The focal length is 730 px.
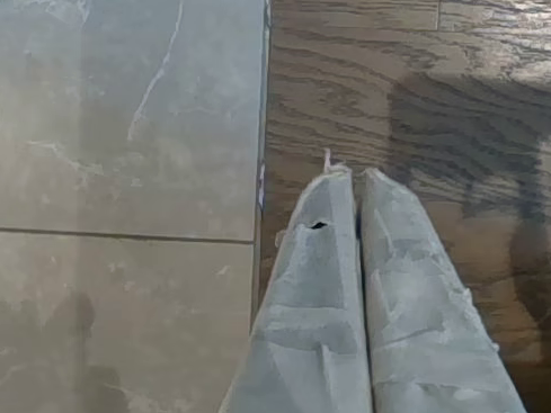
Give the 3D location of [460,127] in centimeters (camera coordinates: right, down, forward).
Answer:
(14.4, -6.1, 56.0)

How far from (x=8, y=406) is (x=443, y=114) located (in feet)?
1.385

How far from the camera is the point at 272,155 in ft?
1.868

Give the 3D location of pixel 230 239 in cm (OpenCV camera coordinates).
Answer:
(-3.4, 2.6, 57.2)

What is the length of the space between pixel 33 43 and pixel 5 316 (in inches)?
8.60

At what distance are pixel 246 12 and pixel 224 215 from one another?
0.514ft

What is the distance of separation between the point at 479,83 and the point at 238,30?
0.189 meters

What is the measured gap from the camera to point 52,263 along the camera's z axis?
0.580 meters

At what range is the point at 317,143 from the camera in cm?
56.7

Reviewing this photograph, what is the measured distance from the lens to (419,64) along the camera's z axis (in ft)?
1.831

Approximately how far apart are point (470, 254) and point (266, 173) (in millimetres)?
173

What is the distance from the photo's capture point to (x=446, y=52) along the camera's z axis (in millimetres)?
556

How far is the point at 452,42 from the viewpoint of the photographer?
0.556 meters

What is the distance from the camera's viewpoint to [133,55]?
22.28 inches

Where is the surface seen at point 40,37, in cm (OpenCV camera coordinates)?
(-18.1, -13.1, 56.8)

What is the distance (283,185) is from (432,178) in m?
0.116

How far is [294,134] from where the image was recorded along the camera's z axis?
0.567m

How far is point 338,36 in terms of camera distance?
560mm
